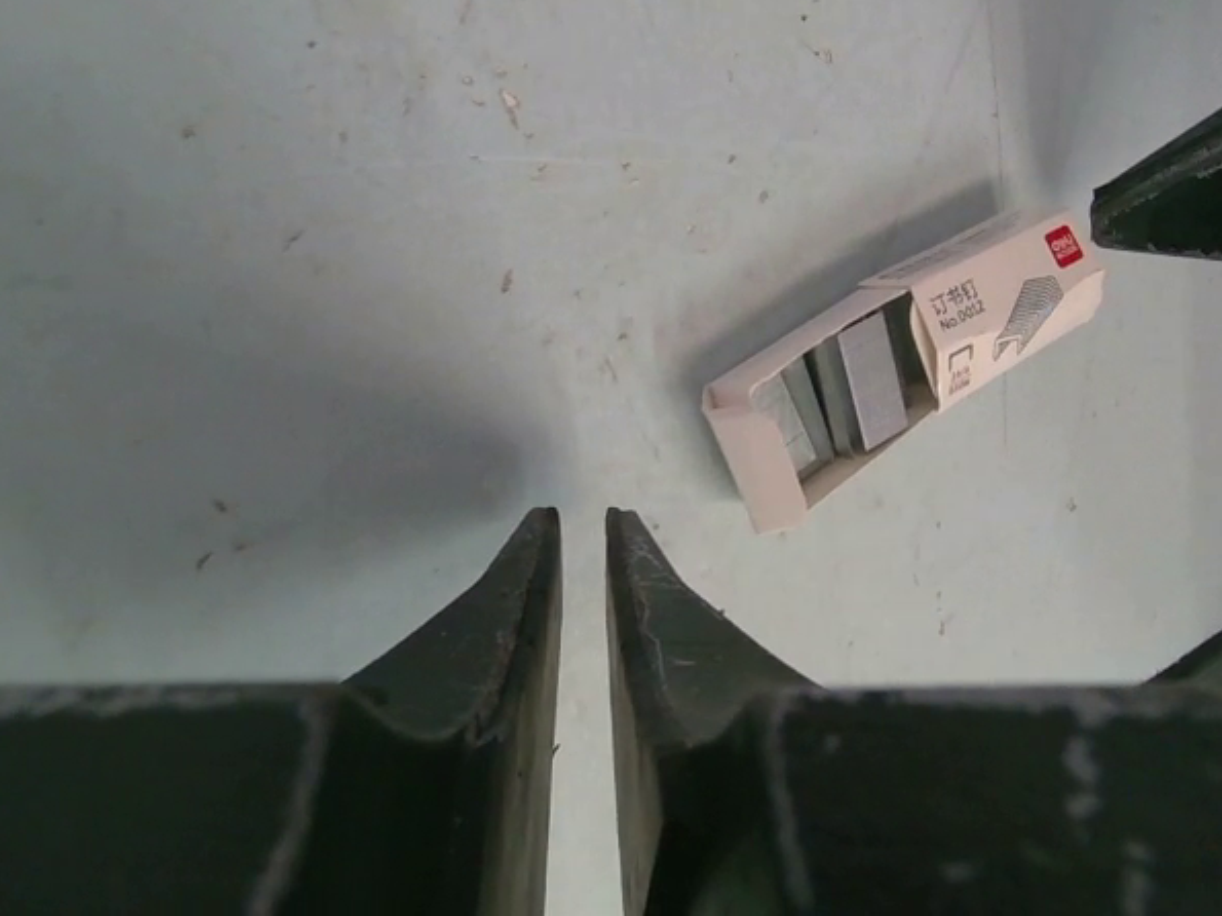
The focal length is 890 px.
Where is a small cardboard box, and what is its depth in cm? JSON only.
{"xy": [999, 290], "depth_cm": 18.7}
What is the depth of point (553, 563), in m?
0.12
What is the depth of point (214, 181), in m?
0.13
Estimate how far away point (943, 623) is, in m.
0.22
